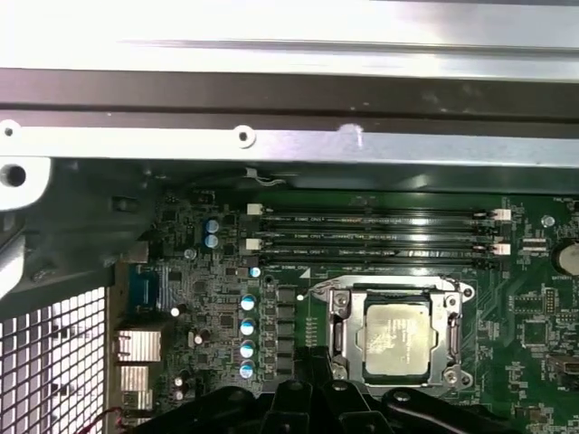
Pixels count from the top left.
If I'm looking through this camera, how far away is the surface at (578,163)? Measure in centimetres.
Estimated at 7.8 centimetres.

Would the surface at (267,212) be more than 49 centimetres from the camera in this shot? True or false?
False.

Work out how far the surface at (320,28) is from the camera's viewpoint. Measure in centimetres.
I'd estimate 24.2 centimetres.

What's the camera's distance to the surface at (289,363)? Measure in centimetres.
It's roughly 22.0 centimetres from the lens.

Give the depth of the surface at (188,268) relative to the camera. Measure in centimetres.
22.6 centimetres.

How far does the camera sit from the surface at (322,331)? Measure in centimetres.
Close to 22.7 centimetres.

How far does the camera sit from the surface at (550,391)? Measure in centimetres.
Roughly 23.0 centimetres.

